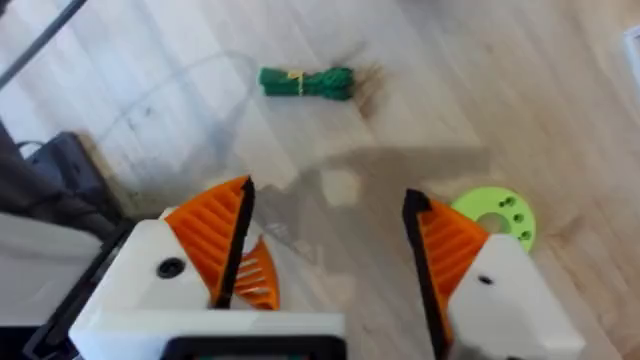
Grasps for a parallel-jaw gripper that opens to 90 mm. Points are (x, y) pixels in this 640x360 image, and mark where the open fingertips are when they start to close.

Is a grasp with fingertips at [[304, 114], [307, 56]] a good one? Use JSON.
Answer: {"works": true}

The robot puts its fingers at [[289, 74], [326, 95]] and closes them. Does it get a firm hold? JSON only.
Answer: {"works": false, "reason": "too_narrow"}

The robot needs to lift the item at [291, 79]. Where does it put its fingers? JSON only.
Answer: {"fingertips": [[307, 106], [308, 63]]}

